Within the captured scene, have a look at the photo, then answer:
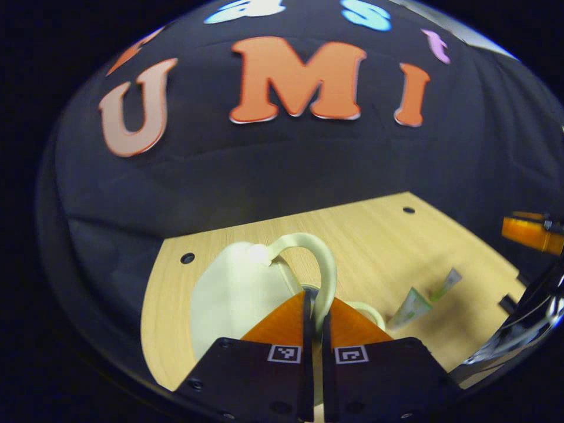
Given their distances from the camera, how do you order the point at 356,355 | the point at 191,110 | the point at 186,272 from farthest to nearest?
1. the point at 186,272
2. the point at 191,110
3. the point at 356,355

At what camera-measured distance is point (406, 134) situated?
1.609 feet

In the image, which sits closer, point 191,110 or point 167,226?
point 191,110

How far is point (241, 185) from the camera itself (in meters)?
0.55

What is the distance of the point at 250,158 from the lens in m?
0.50

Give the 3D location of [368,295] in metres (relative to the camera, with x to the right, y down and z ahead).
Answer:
(0.190, 0.223, 0.359)

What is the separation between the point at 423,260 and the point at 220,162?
65.8 cm

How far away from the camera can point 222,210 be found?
588 mm

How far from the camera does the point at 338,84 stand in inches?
14.50

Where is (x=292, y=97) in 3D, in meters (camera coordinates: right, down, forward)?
(0.013, -0.317, 0.385)

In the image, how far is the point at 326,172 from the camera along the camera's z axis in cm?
56.8

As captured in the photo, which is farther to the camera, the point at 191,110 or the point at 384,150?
the point at 384,150

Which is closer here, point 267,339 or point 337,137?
point 267,339

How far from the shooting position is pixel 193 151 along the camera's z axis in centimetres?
44.4

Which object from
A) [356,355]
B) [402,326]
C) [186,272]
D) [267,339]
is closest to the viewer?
[356,355]

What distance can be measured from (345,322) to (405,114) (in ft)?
2.17

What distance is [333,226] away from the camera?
59.8 centimetres

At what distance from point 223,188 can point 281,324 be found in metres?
0.51

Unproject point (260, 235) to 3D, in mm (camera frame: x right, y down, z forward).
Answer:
(-71, 89, 601)

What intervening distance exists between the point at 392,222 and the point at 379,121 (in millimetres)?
395

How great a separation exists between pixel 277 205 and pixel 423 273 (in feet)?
1.66

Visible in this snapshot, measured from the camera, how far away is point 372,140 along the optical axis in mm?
496

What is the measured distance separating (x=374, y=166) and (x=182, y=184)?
61.7 cm
